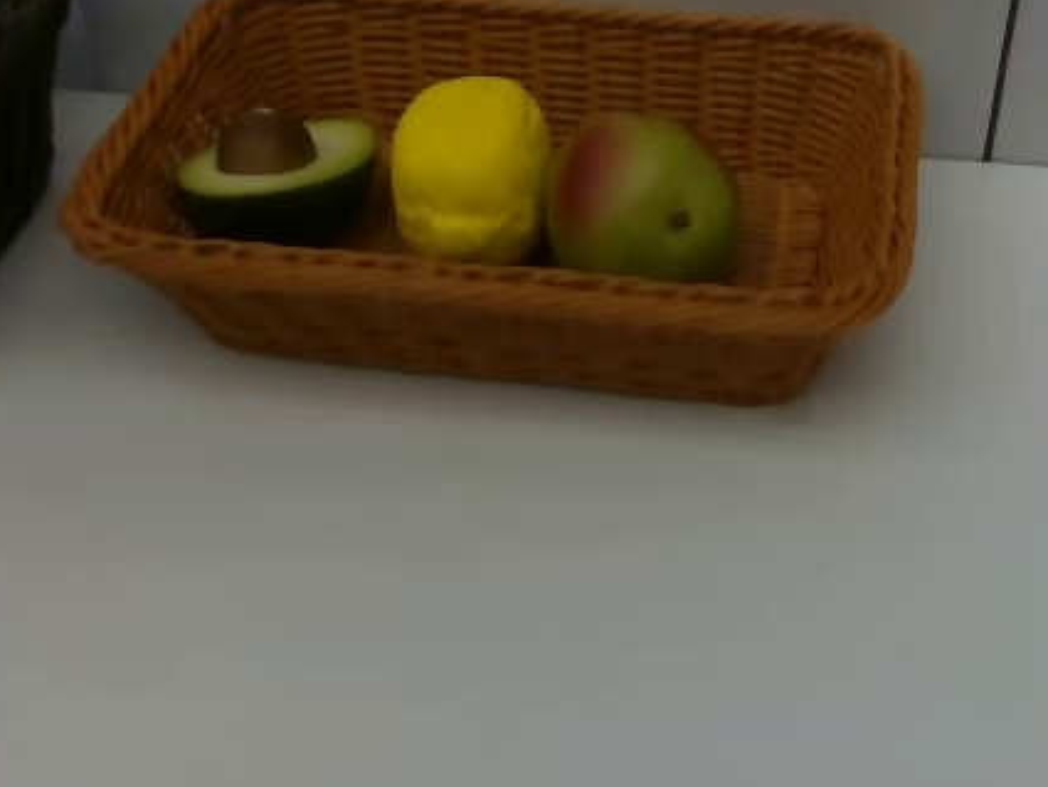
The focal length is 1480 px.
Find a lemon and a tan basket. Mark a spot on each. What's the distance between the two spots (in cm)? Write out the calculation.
Lemon: pixel (474, 134), depth ≈ 51.8 cm
Tan basket: pixel (807, 104), depth ≈ 60.3 cm
Difference across the image ≈ 12.6 cm
Depth difference = 60.3 - 51.8 = 8.5 cm
Total distance = √(difference across the image² + depth difference²) = √(12.6² + 8.5²) = 15.2 cm
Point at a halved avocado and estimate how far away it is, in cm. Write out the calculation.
Location: (299, 208)
Edges: (178, 182), (371, 182)
Apparent size = 371 - 178 = 193 px
True size ≈ 6.8 cm
Distance = focal length × true size / apparent size = 1480 × 6.8 / 193 = 52.1 cm
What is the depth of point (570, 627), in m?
0.459
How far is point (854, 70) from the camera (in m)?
0.590
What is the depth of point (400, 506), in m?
0.496
